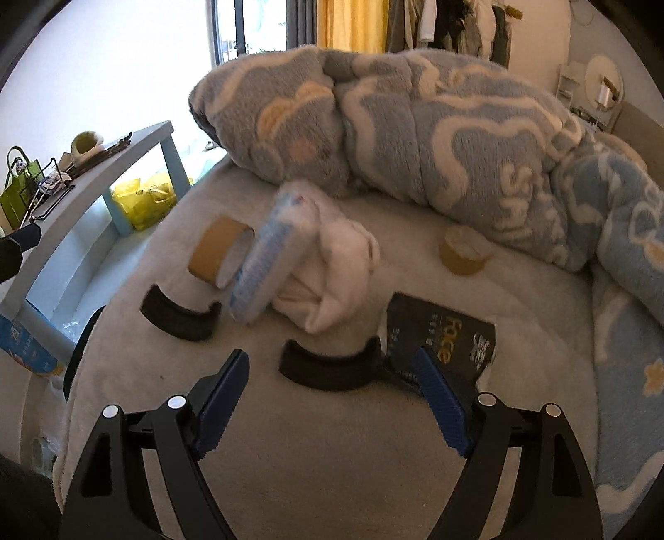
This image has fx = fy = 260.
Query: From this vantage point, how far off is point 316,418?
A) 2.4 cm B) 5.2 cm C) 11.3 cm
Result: C)
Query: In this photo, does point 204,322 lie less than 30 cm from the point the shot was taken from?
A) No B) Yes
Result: B)
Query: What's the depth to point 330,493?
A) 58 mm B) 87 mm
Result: B)
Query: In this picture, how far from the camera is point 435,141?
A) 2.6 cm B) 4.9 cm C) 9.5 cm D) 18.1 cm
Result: D)
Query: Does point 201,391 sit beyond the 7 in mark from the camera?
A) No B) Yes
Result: A)
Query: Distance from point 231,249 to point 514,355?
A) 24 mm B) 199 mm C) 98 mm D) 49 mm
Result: B)
